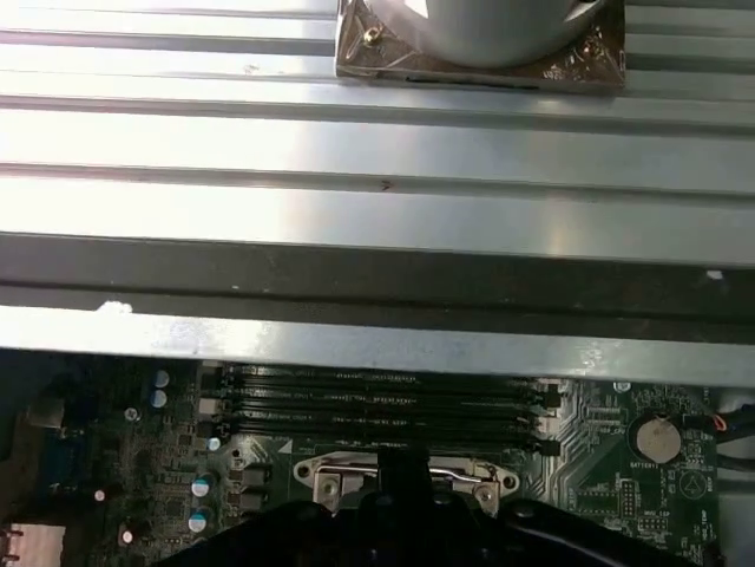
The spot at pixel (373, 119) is 0 millimetres above the table.
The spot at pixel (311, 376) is 24 millimetres above the table.
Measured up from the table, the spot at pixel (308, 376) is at 24 millimetres.
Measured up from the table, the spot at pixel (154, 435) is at 16 millimetres.
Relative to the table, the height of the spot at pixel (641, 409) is 18 millimetres.
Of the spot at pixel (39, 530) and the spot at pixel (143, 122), the spot at pixel (143, 122) is lower.
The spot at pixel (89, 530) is 24 millimetres above the table.
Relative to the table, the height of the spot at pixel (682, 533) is 15 millimetres.
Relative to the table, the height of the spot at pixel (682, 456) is 17 millimetres.
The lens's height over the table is 241 millimetres.
